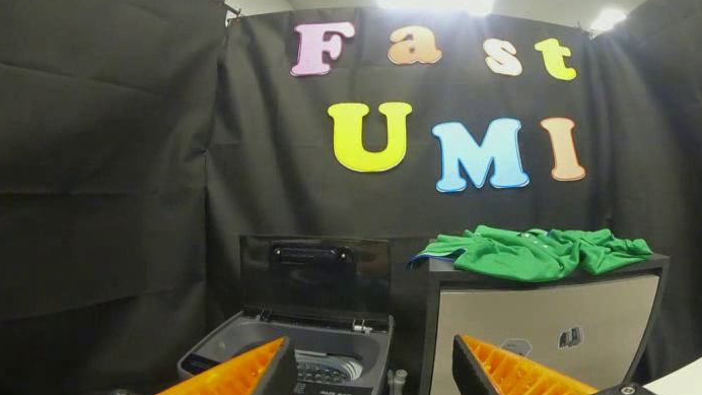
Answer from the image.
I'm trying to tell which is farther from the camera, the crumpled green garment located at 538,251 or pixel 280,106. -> Pixel 280,106, I'd say.
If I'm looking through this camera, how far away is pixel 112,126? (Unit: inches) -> Depth: 29.0 inches.
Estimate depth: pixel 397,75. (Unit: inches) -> Pixel 397,75 sits about 50.4 inches away.
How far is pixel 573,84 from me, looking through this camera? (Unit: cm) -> 118.8 centimetres or so.
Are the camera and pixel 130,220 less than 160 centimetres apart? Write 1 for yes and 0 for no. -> 1
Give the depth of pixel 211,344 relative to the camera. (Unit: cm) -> 58.3 centimetres, roughly.
